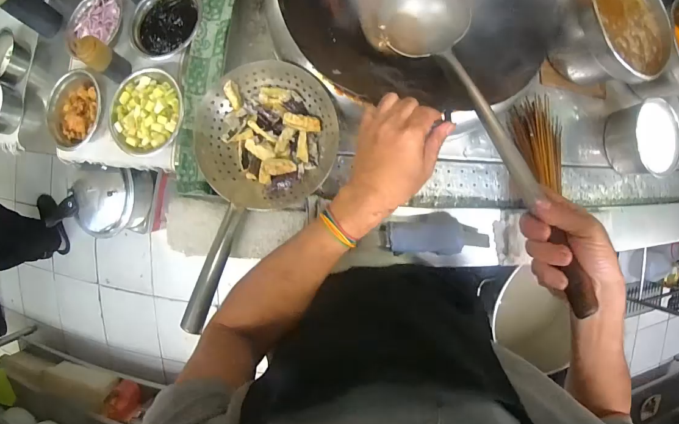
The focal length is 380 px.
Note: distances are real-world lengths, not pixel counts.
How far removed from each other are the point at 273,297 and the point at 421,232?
0.866 feet

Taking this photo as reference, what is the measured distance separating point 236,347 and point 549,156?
58.7cm

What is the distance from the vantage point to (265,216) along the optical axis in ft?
1.923

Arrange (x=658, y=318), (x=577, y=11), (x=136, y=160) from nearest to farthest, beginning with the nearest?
(x=577, y=11) → (x=136, y=160) → (x=658, y=318)

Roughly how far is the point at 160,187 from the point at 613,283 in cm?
112.5

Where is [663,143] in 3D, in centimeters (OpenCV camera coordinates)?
(66.1, -11.0, 55.3)

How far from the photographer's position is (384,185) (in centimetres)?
38.2

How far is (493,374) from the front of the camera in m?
0.291

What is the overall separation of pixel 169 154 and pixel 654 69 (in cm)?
91.5

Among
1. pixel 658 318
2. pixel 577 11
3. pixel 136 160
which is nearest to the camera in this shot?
pixel 577 11

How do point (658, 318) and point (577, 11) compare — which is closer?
point (577, 11)

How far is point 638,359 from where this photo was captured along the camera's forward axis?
4.699 ft

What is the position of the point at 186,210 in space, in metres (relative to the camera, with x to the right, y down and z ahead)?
(-0.251, 0.006, 0.583)

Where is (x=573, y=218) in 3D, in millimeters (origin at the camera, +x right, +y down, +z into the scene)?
(217, 13, 305)

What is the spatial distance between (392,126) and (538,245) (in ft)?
0.623

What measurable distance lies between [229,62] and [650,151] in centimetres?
84.3

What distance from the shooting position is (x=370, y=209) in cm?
38.9

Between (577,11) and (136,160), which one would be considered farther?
(136,160)

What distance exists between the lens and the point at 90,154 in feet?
2.096

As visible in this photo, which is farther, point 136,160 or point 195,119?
point 136,160

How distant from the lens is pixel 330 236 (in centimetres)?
40.5

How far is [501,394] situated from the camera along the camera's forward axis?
26.0 centimetres

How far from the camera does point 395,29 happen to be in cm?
52.4
